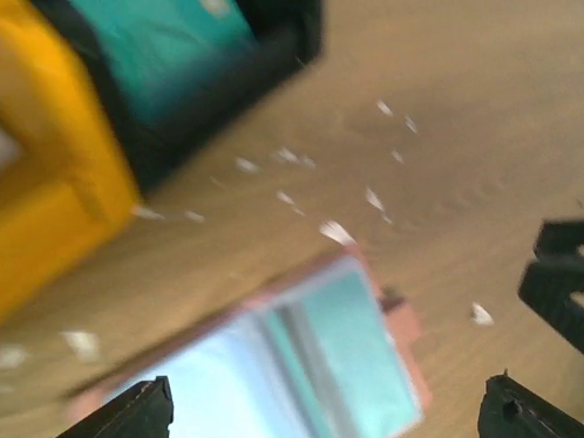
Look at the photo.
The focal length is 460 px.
- How much distance separates the camera from the surface at x=385, y=333 (cm)? Leave out the unit.
= 25.5
- From the camera's viewpoint, is the surface at x=59, y=401 closer in than the surface at x=402, y=265?
= yes
- Is the surface at x=119, y=429 farther from the camera than the surface at x=479, y=329?
= no
- Camera distance of the surface at x=357, y=9 (cm)? Leave out the unit.
= 30.2
- How much is the distance from the surface at x=357, y=9 to the surface at x=479, y=329 (cm)? Leave out the unit.
= 22.5
